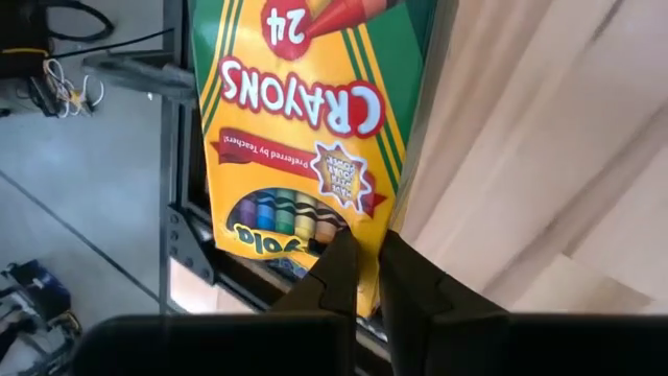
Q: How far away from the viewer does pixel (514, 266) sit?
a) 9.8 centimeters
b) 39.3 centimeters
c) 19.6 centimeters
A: c
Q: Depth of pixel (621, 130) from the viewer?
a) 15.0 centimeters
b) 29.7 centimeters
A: a
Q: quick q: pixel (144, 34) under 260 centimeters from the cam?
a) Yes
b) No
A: a
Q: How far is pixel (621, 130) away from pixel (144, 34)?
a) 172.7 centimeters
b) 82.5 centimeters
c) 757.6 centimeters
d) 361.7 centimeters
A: a
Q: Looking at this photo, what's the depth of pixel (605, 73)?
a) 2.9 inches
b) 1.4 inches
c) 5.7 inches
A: c
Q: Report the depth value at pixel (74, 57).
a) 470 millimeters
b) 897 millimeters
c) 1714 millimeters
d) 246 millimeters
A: c
